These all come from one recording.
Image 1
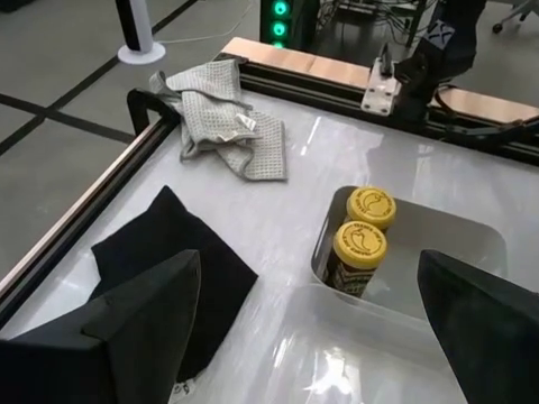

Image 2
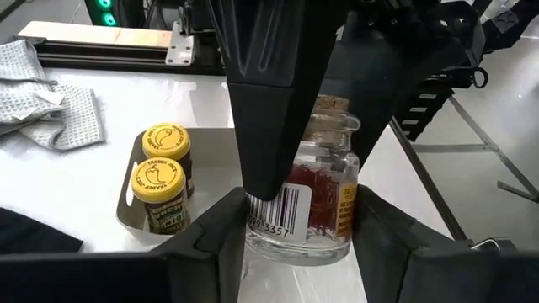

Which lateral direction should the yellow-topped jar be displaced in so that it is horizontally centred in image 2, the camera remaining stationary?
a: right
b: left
a

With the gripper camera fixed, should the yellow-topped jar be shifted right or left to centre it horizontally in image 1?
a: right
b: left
b

